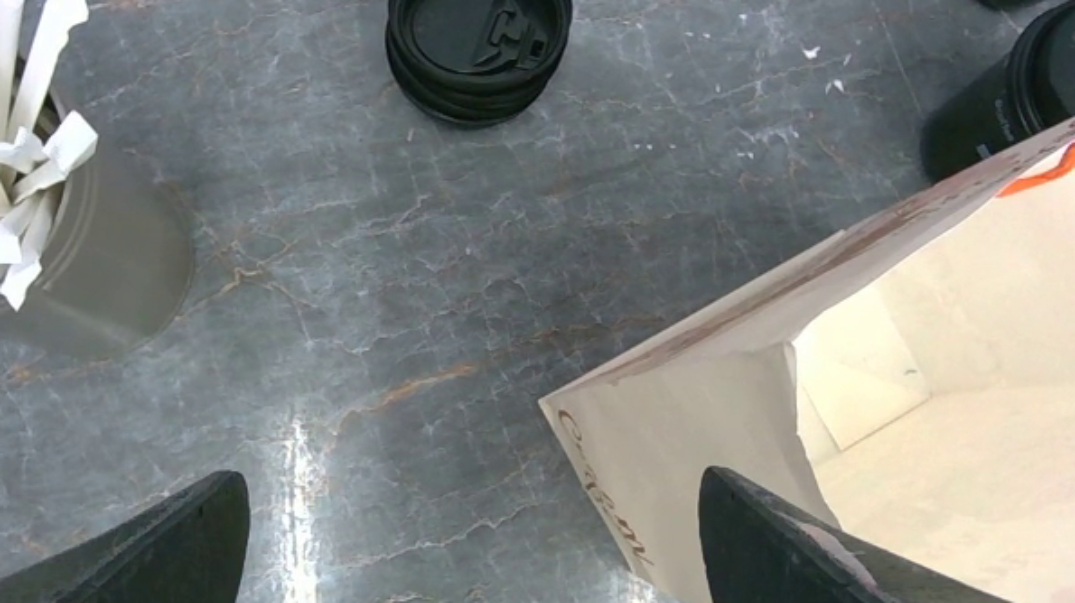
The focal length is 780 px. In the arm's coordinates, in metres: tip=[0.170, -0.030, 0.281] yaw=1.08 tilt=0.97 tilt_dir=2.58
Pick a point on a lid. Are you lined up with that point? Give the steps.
Lid: at (481, 6)
Going straight down, the gripper lands at: (426, 463)
Error right in the picture ≈ 0.028 m
Error up in the picture ≈ 0.237 m
Picture right, in the arm's axes = (cos(yaw), sin(yaw)) = (cos(1.08), sin(1.08)) = (0.471, 0.882)
Picture up, in the arm's axes = (-sin(yaw), cos(yaw)) = (-0.882, 0.471)
Move = error right × picture right + error up × picture up = 0.028 × (0.471, 0.882) + 0.237 × (-0.882, 0.471) = (-0.196, 0.136) m
Target = tip + move = (0.170, -0.030) + (-0.196, 0.136) = (-0.026, 0.106) m
Distance to move = √((-0.196)² + 0.136²) = 0.239 m
Lined up (within 0.02 m)? 0.239 ≥ 0.02, so no
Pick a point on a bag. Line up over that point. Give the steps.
Bag: at (960, 380)
Going straight down, the gripper lands at: (426, 463)
Error right in the picture ≈ 0.289 m
Error up in the picture ≈ 0.042 m
Picture right, in the arm's axes = (cos(yaw), sin(yaw)) = (cos(1.08), sin(1.08)) = (0.471, 0.882)
Picture up, in the arm's axes = (-sin(yaw), cos(yaw)) = (-0.882, 0.471)
Move = error right × picture right + error up × picture up = 0.289 × (0.471, 0.882) + 0.042 × (-0.882, 0.471) = (0.099, 0.275) m
Target = tip + move = (0.170, -0.030) + (0.099, 0.275) = (0.269, 0.245) m
Distance to move = √(0.099² + 0.275²) = 0.292 m
Already lined up (within 0.02 m)? 0.292 ≥ 0.02, so no
